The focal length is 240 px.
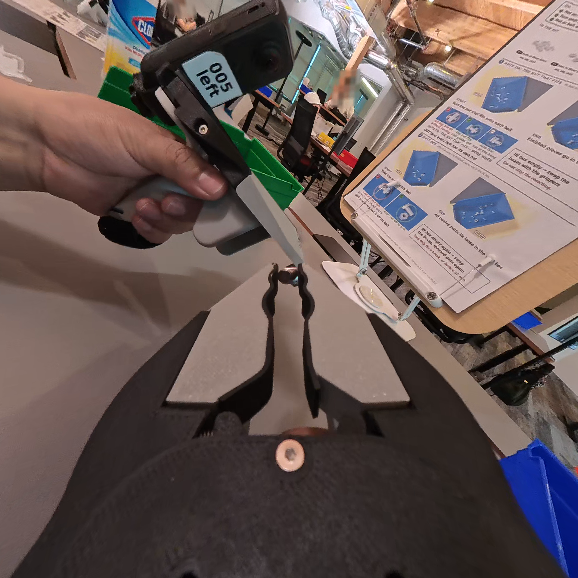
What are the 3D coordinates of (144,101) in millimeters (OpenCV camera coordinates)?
(-110, -142, 184)

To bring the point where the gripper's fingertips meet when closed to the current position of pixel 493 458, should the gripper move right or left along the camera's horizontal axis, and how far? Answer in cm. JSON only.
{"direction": "right", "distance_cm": 4.5}

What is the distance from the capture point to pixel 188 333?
0.09 meters

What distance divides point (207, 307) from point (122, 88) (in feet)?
1.30

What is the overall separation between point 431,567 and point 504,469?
13.30 inches

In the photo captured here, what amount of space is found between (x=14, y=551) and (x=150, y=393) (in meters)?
0.14

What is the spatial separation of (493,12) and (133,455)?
6188 millimetres

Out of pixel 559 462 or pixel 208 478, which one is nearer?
pixel 208 478

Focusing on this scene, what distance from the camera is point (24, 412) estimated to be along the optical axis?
14.6 centimetres

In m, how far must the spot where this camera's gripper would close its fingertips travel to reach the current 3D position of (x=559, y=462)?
0.35

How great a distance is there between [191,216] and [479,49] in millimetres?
6147

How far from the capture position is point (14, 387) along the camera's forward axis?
0.495 ft

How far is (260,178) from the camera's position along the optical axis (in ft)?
1.32

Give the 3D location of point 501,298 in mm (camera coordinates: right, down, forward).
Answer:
(278, 13, 317)

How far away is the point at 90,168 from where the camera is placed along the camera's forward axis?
16.2 cm

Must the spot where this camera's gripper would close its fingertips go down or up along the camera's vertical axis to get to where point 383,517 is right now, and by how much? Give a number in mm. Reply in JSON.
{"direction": "down", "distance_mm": 54}

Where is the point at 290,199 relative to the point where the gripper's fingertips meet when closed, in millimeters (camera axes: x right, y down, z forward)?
(4, -164, 330)

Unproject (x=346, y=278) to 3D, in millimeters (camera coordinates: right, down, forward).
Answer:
(129, -23, 544)

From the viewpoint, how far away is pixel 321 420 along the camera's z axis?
255 mm

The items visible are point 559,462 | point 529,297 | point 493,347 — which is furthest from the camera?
point 493,347

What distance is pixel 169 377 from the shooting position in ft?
0.23

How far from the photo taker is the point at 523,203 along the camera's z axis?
1.057 feet

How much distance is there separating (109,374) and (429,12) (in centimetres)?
699.0

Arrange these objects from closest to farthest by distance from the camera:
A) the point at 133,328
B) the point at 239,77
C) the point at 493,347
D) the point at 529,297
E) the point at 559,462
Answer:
1. the point at 239,77
2. the point at 133,328
3. the point at 559,462
4. the point at 529,297
5. the point at 493,347

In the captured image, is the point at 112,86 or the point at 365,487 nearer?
the point at 365,487

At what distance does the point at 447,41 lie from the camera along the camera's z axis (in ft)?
13.76

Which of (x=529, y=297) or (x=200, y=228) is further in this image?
(x=529, y=297)
